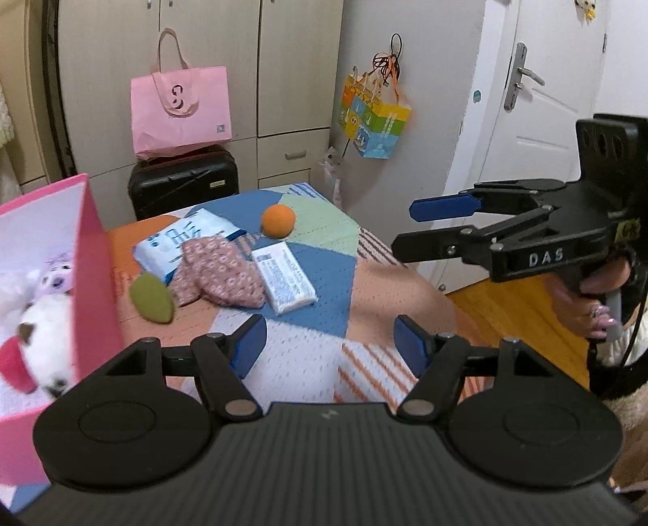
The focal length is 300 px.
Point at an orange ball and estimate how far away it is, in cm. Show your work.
Position in the image: (278, 220)
Endpoints: (260, 218), (295, 225)
Apparent size = √((295 - 260)² + (225 - 218)²) = 36 px
Physical size ≈ 4.3 cm
Depth = focal length · physical size / apparent size = 300 · 4.3 / 36 = 35.8 cm
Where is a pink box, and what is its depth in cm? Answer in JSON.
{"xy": [94, 259], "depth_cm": 21.9}
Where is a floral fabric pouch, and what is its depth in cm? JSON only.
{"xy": [220, 271], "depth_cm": 24.7}
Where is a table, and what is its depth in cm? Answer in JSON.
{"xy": [324, 278], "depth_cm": 32.6}
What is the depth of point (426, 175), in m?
0.859
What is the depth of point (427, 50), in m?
0.701
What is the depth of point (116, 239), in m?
0.336
